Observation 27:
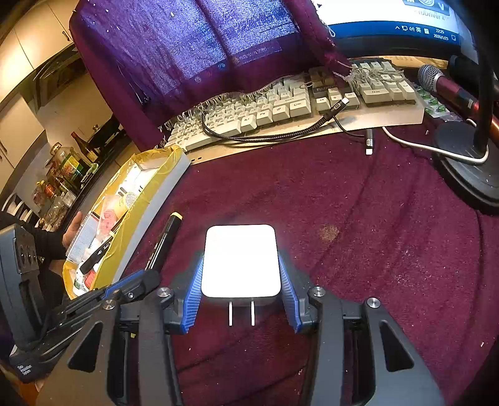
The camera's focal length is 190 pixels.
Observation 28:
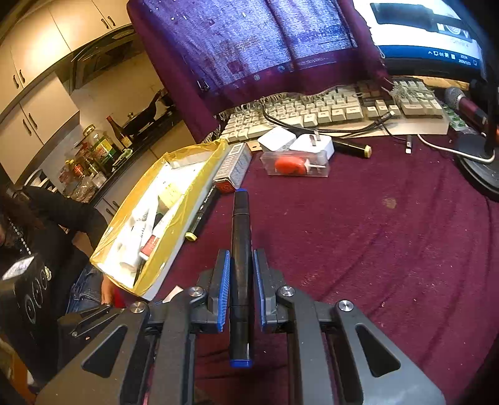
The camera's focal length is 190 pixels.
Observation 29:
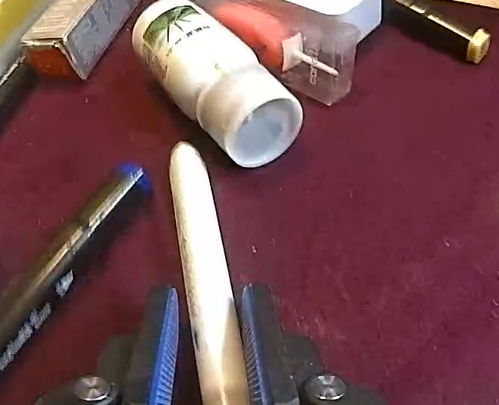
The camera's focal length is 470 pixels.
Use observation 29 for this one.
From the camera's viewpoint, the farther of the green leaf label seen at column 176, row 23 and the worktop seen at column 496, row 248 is the green leaf label.
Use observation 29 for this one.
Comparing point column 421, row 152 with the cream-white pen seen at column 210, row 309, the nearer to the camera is the cream-white pen seen at column 210, row 309.
